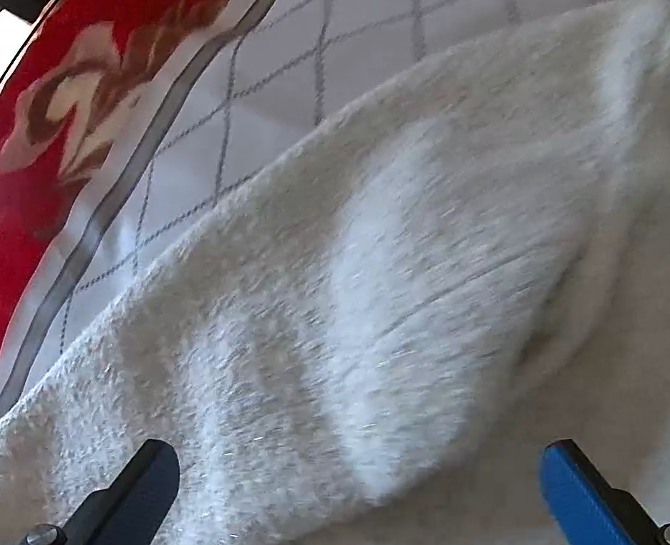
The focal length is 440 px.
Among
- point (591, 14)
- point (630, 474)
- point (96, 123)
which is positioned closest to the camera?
point (630, 474)

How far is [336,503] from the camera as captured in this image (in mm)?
158

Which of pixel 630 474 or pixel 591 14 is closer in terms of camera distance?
pixel 630 474

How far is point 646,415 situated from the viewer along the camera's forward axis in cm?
14.6

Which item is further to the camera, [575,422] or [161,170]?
[161,170]

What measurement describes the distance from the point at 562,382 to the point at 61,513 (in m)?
0.29

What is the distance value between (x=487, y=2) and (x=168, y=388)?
11.27 inches

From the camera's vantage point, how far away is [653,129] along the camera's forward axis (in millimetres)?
177

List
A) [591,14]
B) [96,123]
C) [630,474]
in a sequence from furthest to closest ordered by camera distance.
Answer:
[96,123]
[591,14]
[630,474]

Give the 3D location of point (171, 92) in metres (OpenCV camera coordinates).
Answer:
(-0.113, -0.125, 0.273)

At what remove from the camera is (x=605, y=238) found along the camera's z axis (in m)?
0.16

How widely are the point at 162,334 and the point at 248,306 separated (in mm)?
54

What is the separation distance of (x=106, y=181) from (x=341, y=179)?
17.2 cm

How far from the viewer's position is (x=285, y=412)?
0.17m

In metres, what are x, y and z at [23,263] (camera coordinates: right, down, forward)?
(-0.242, -0.012, 0.282)

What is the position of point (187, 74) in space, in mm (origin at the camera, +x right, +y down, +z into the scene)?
(-103, -139, 273)

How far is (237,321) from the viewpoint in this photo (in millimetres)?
203

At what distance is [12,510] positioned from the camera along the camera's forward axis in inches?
7.97

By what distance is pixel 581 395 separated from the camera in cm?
16.0

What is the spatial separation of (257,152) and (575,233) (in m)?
0.17

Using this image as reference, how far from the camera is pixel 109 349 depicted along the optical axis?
0.22 meters

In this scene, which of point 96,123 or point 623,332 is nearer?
point 623,332

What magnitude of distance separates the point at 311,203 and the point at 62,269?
18.9 cm
